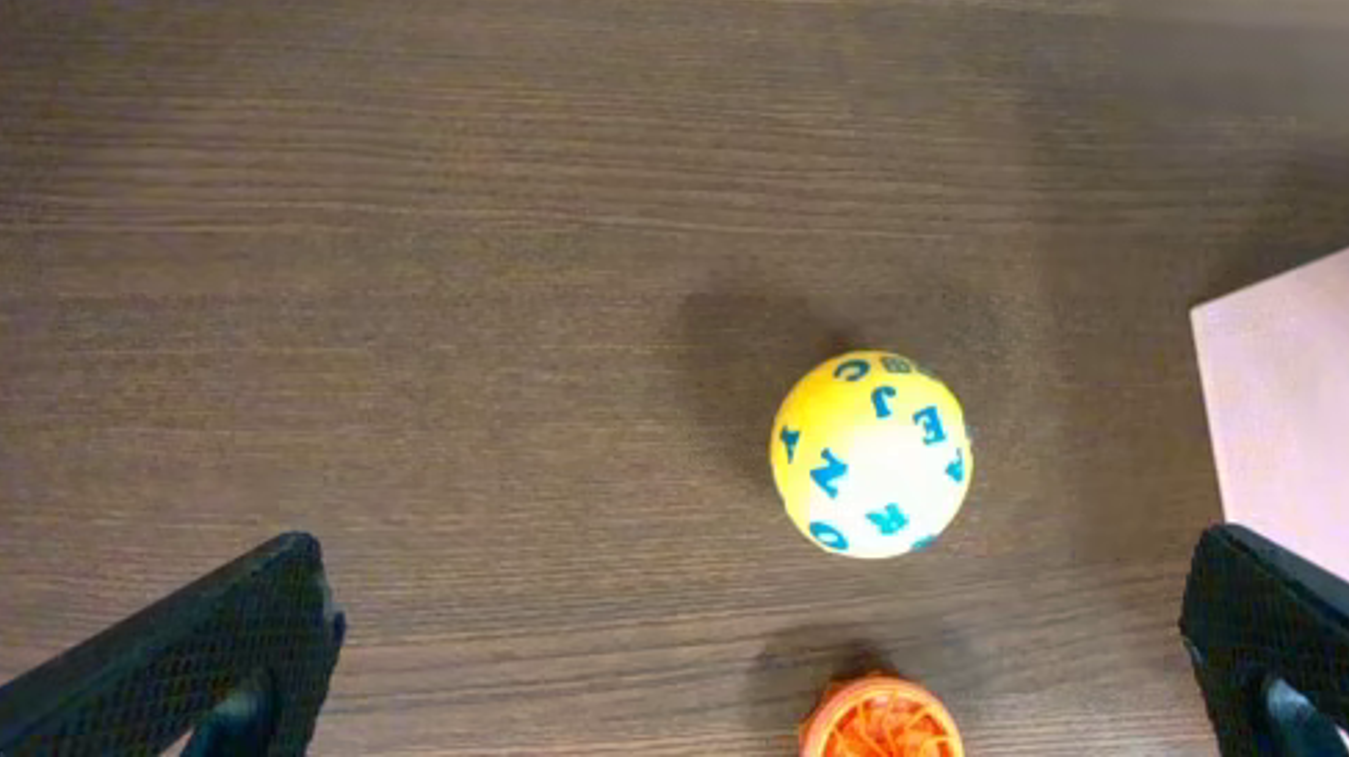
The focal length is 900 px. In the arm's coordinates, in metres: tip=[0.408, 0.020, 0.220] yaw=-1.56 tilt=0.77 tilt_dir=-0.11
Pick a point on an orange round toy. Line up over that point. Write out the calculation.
Orange round toy: pixel (880, 716)
Spot straight below the gripper: (687, 554)
Gap right in the picture ≈ 0.062 m
Gap up in the picture ≈ -0.049 m
Picture right, in the arm's axes = (cos(yaw), sin(yaw)) = (cos(-1.56), sin(-1.56)) = (0.011, -1.000)
Picture up, in the arm's axes = (-sin(yaw), cos(yaw)) = (1.000, 0.011)
Move = gap right × picture right + gap up × picture up = 0.062 × (0.011, -1.000) + (-0.049) × (1.000, 0.011) = (-0.048, -0.063) m
Target = tip + move = (0.408, 0.020) + (-0.048, -0.063) = (0.360, -0.043) m
Distance to move = √((-0.048)² + (-0.063)²) = 0.079 m
Already lined up (within 0.02 m)? 0.079 ≥ 0.02, so no
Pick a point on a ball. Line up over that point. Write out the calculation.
Ball: pixel (872, 454)
Spot straight below the gripper: (687, 554)
Gap right in the picture ≈ 0.051 m
Gap up in the picture ≈ 0.030 m
Picture right, in the arm's axes = (cos(yaw), sin(yaw)) = (cos(-1.56), sin(-1.56)) = (0.011, -1.000)
Picture up, in the arm's axes = (-sin(yaw), cos(yaw)) = (1.000, 0.011)
Move = gap right × picture right + gap up × picture up = 0.051 × (0.011, -1.000) + 0.030 × (1.000, 0.011) = (0.031, -0.051) m
Target = tip + move = (0.408, 0.020) + (0.031, -0.051) = (0.439, -0.031) m
Distance to move = √(0.031² + (-0.051)²) = 0.060 m
Already lined up (within 0.02 m)? 0.060 ≥ 0.02, so no
